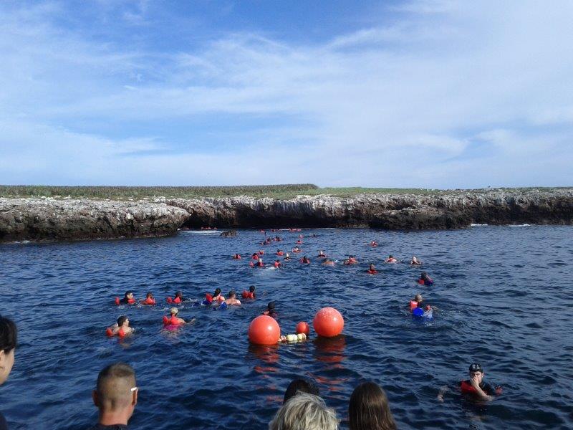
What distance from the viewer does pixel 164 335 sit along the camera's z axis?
1516 cm

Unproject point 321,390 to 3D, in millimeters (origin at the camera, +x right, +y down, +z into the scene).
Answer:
(886, 4392, 10516)

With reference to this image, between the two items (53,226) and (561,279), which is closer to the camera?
(561,279)

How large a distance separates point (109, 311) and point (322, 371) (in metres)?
10.8

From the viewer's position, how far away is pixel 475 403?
983 centimetres

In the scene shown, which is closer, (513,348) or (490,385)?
(490,385)

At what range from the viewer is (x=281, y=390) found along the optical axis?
421 inches

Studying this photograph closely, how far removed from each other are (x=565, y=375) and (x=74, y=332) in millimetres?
15608

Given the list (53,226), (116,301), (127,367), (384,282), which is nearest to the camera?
(127,367)

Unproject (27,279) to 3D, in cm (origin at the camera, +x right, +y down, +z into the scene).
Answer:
(-1503, 376, 2444)

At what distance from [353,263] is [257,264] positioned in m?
6.42

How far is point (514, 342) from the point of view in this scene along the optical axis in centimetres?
1345

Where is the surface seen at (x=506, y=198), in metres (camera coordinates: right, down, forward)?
(27.25, -2.09, 52.25)

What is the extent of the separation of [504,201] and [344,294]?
131 feet

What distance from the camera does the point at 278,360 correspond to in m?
12.6

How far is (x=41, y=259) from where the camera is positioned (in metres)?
31.2

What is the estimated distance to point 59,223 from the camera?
41.4m

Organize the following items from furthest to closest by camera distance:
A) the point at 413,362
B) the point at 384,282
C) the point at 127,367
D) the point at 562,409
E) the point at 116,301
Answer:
1. the point at 384,282
2. the point at 116,301
3. the point at 413,362
4. the point at 562,409
5. the point at 127,367

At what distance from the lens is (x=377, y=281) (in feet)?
75.9

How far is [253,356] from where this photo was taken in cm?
1299

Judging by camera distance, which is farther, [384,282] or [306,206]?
[306,206]

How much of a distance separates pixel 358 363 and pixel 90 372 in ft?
25.1

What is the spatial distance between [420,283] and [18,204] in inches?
1523
